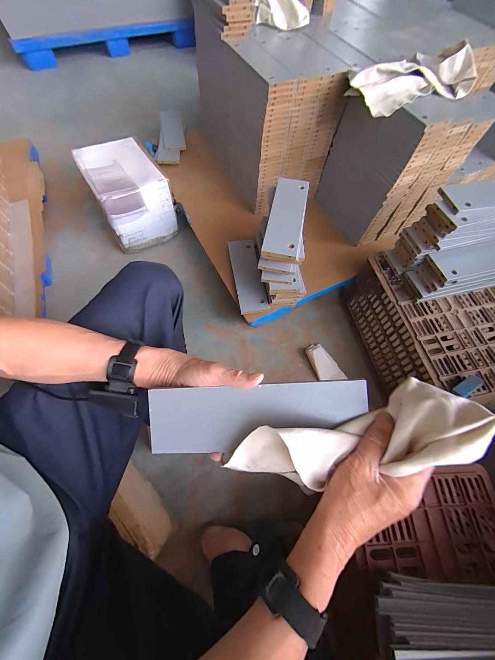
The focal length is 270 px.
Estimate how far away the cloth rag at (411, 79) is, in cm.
67.2
